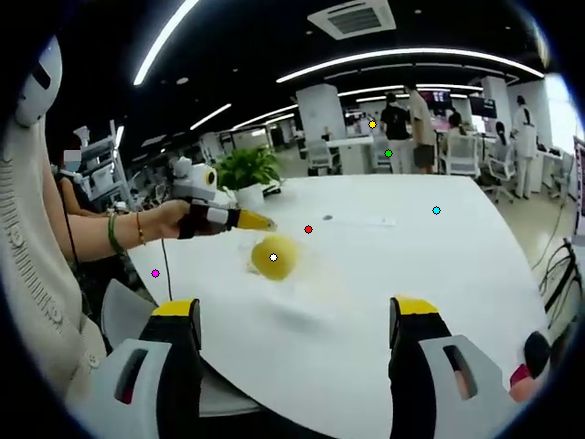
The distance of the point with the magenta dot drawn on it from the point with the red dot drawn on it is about 0.631 meters.
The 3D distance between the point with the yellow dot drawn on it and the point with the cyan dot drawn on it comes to 5.556 meters.
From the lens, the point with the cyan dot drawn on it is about 0.565 meters away.
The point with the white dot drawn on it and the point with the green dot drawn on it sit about 3.113 meters from each other.
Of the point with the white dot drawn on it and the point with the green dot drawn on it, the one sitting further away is the point with the green dot drawn on it.
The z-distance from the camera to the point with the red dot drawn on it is 0.680 meters.
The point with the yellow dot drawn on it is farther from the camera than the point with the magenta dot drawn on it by 4.438 meters.
